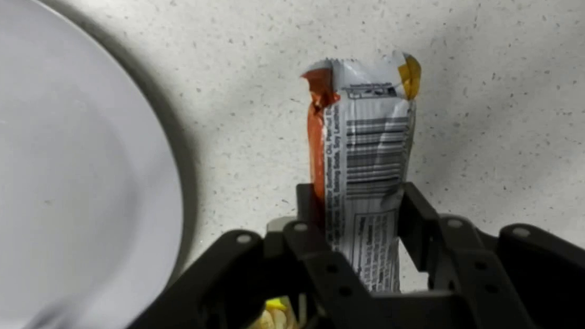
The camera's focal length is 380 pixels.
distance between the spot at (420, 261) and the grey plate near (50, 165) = 228 mm
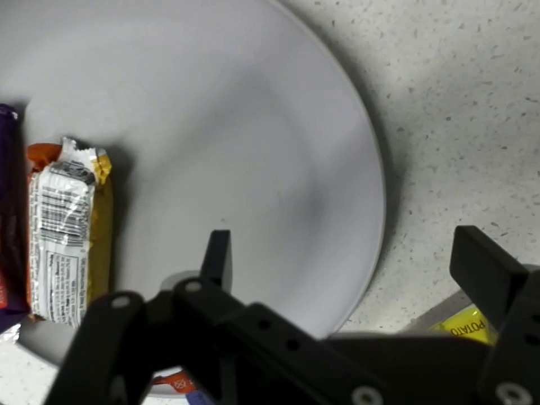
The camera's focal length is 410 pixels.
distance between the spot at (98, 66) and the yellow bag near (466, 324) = 246 mm
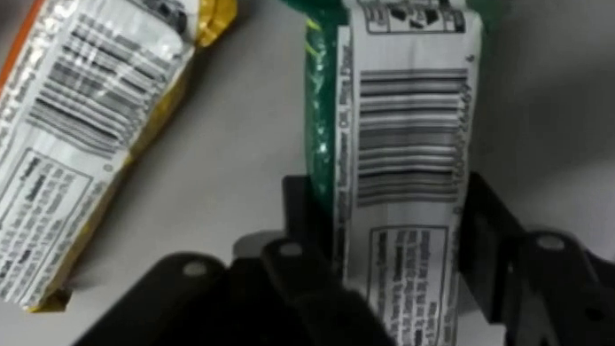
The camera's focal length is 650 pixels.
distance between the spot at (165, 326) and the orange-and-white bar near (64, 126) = 72 mm
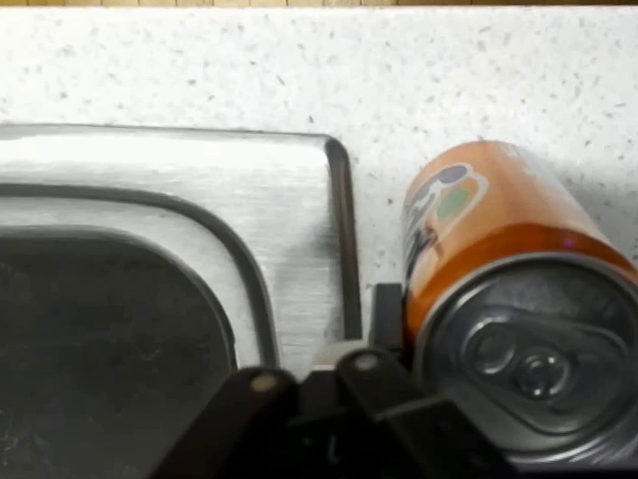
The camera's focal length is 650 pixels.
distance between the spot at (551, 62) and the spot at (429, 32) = 43 mm
